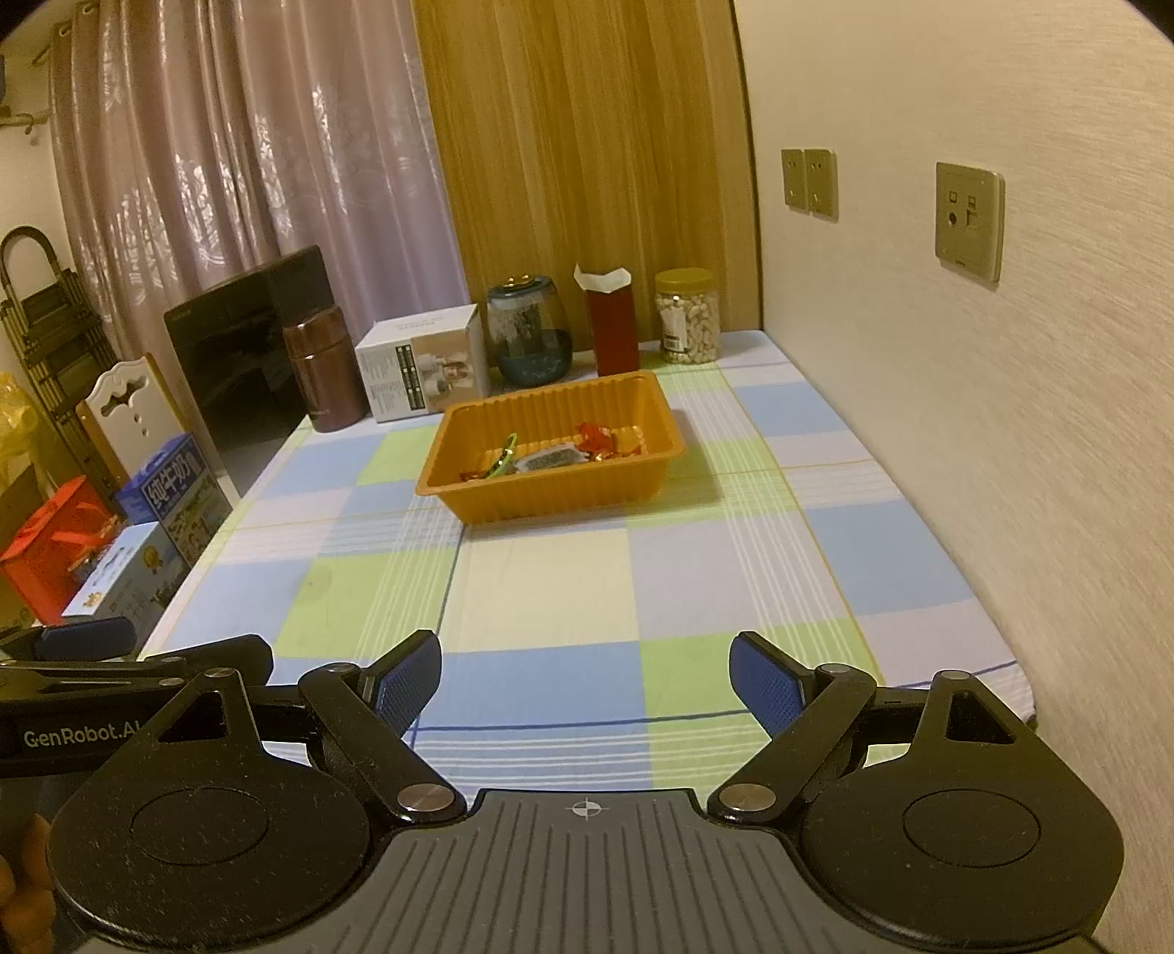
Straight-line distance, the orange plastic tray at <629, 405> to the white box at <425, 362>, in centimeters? roughly 32.6 cm
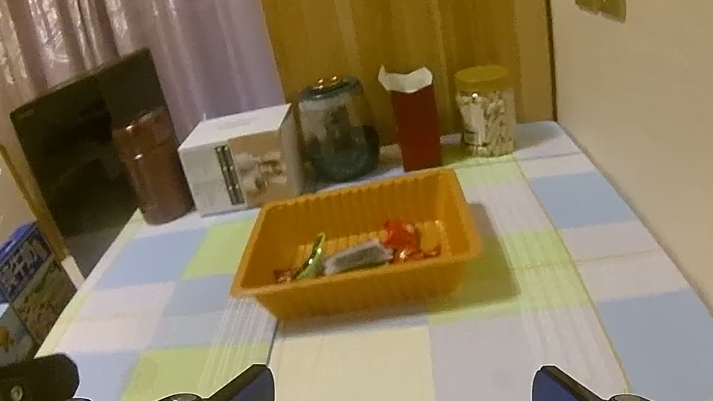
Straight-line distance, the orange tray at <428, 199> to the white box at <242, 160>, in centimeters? roughly 32.4 cm
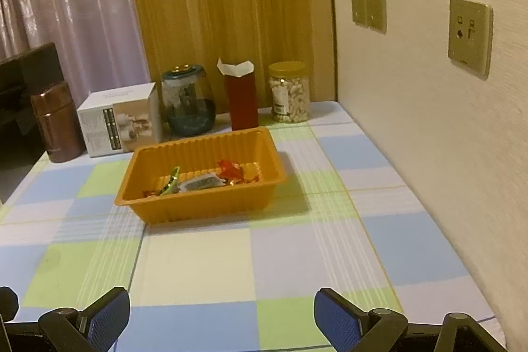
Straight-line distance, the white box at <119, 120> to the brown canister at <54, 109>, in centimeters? roughly 18.0 cm
